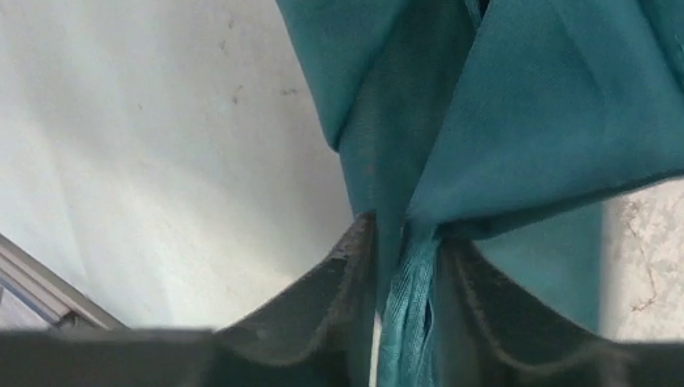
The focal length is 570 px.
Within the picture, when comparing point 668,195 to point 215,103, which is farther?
point 215,103

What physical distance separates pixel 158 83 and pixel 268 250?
3.60 inches

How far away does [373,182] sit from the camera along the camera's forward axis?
158 millimetres

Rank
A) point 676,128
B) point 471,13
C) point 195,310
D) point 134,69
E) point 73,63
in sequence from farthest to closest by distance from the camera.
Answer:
point 195,310
point 73,63
point 134,69
point 471,13
point 676,128

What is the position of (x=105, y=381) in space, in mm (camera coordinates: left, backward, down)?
(13, -34, 10)

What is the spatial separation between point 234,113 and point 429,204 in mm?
135

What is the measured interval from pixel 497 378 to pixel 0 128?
0.440 m

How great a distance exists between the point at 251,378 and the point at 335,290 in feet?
0.184

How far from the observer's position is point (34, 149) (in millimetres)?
388

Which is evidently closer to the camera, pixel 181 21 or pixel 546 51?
pixel 546 51

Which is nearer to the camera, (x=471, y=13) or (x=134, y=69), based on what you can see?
(x=471, y=13)

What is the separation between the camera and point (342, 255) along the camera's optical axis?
4.43 inches

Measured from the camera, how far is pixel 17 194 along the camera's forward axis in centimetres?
45.1

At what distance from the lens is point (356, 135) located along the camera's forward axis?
15.7 centimetres

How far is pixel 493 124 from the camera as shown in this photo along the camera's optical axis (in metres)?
0.121

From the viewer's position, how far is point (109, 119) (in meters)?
0.308

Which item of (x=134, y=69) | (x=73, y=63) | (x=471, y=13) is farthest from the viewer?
(x=73, y=63)

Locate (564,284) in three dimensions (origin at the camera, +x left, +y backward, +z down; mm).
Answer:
(-69, -169, 28)

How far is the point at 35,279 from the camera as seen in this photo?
522 millimetres

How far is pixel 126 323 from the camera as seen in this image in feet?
1.465

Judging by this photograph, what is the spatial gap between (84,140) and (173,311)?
0.396 ft

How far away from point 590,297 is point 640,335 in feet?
0.064

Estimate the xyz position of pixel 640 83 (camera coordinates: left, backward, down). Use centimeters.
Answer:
(-6.1, -10.8, -2.3)
